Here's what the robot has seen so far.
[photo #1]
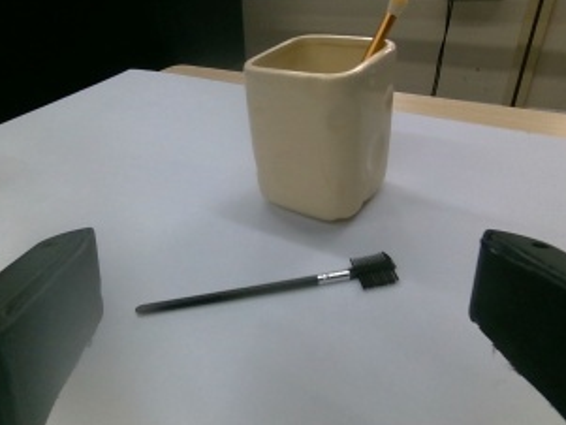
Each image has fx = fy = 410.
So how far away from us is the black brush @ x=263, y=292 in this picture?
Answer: 25.3 cm
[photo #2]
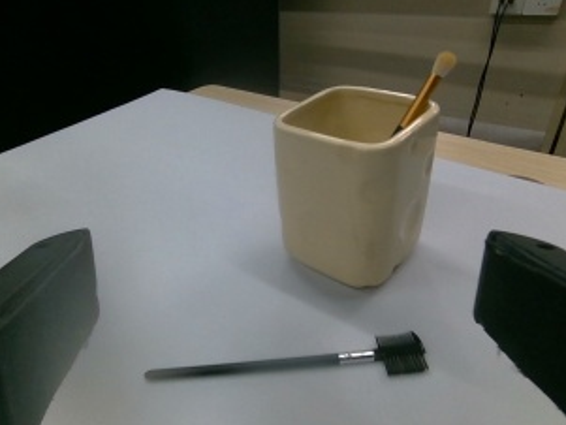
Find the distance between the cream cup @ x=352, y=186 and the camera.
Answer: 23.2 cm
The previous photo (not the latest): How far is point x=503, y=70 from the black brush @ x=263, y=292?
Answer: 139.6 cm
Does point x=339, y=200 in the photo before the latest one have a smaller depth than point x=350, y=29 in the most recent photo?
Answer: yes
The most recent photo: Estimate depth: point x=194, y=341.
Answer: 25.5 cm
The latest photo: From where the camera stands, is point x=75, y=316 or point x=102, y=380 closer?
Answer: point x=75, y=316
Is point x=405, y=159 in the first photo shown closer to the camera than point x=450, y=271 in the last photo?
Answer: no
